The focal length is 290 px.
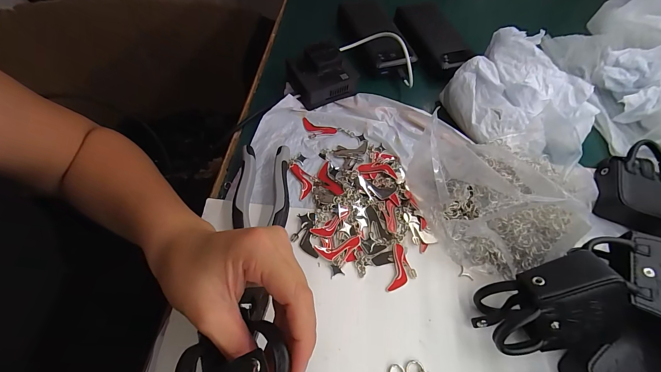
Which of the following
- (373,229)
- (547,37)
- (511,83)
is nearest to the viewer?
(373,229)

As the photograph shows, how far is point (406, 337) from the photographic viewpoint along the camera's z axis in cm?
26.0

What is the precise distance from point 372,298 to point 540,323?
0.136 metres

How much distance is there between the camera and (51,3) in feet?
2.571

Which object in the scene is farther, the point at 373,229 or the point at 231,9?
the point at 231,9

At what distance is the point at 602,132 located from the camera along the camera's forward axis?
0.402m

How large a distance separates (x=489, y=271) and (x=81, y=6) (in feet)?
3.835

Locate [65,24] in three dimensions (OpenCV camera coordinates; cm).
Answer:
(-75.0, -45.8, 81.5)

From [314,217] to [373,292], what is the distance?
0.094m

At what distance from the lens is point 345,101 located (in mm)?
391

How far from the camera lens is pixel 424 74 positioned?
1.398ft

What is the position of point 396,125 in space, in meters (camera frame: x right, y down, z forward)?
(0.086, -0.078, 0.375)

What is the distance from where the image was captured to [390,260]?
29.1 cm

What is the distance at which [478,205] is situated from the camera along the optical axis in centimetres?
31.1

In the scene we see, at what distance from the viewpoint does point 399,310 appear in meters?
0.270

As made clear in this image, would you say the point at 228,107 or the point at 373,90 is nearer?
the point at 373,90

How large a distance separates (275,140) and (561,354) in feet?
1.169

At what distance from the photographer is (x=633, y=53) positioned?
403mm

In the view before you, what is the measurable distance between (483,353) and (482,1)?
0.964 metres

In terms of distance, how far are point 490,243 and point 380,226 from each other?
0.112m

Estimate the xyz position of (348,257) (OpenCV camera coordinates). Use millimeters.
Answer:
(17, 71, 287)

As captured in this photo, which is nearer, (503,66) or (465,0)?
(503,66)

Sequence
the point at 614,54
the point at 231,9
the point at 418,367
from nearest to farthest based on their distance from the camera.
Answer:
the point at 418,367, the point at 614,54, the point at 231,9
